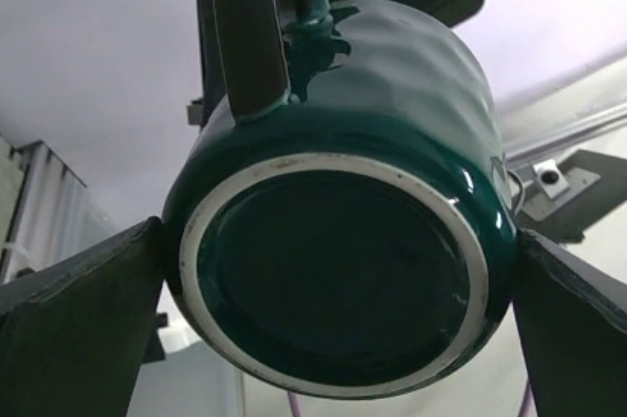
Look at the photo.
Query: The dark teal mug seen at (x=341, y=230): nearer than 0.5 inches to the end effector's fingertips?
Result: No.
